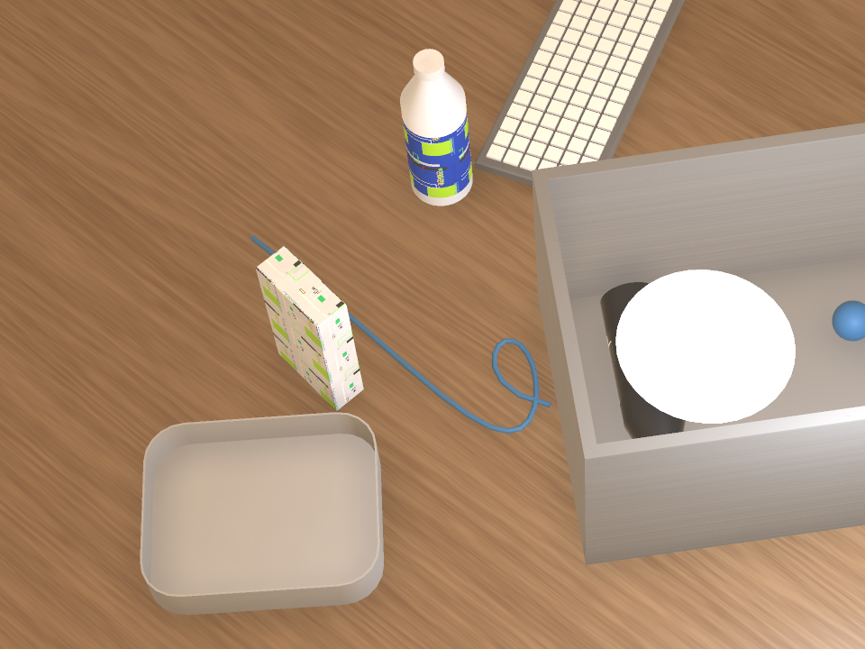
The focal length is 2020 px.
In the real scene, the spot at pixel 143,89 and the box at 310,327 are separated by 0.5 m, point to point.
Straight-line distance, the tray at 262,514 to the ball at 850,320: 0.6 m.
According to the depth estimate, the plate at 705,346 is 1.9 m from the camera.
